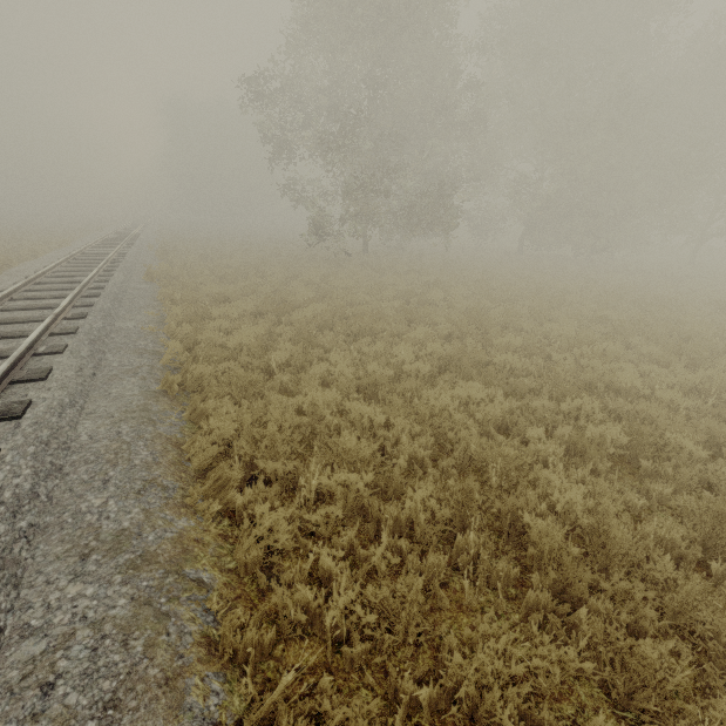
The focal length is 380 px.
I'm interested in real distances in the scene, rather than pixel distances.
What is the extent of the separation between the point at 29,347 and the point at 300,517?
607cm

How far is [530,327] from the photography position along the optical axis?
1107cm

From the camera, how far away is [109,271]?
14695mm

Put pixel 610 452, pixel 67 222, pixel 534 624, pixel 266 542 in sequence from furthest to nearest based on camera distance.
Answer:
pixel 67 222, pixel 610 452, pixel 266 542, pixel 534 624

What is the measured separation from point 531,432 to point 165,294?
37.4 ft

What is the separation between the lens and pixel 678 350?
9.01 meters

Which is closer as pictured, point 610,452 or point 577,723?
point 577,723

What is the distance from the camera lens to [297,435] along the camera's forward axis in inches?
205

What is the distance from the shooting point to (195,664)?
99.6 inches

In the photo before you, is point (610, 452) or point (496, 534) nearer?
point (496, 534)

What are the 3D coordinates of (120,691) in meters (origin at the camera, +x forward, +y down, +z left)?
(2.25, 1.99, 1.47)

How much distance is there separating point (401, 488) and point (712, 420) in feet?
18.1

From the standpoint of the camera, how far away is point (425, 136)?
25988mm

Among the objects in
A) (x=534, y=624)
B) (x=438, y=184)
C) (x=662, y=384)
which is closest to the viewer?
(x=534, y=624)

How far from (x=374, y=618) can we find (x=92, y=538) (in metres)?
2.51

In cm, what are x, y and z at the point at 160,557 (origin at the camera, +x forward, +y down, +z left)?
(318, 166, 173)

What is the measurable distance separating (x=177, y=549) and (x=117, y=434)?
2141mm

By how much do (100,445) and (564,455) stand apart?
20.5 feet

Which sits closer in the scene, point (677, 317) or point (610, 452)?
point (610, 452)

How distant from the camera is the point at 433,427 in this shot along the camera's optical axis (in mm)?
5523

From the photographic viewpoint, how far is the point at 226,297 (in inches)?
488

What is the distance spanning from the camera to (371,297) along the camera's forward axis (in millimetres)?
14130
